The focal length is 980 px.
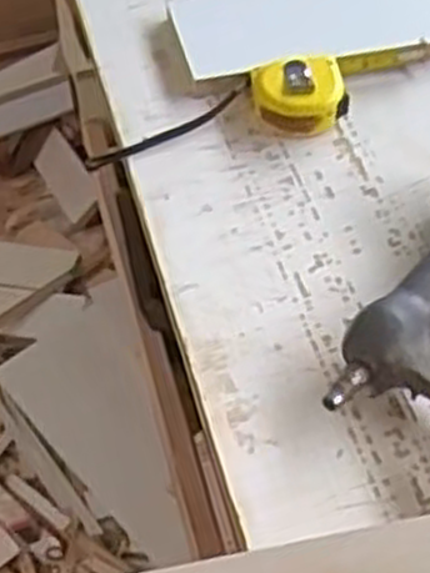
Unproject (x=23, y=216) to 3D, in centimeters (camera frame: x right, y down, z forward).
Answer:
(-34.6, -12.7, 174.7)

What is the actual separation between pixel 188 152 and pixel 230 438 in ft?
0.782

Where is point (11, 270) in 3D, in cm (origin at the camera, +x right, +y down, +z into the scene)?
(-34.0, -2.8, 162.6)

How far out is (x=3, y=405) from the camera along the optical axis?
147.7cm

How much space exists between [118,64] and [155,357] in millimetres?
253

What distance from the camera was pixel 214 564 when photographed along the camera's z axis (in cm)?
34.1

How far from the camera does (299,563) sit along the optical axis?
34.0 cm

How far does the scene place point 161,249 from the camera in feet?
2.111

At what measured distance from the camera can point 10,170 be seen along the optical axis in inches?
71.77

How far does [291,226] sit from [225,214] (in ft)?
0.151

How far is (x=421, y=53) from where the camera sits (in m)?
0.756

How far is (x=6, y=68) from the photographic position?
75.47 inches

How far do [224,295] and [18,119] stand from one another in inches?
52.41

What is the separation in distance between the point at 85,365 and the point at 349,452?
3.510ft

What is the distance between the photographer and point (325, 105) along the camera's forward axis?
69.4 cm

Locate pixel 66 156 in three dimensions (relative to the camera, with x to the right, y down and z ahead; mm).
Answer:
(-278, -244, 1809)

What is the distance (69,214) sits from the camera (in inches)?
69.70
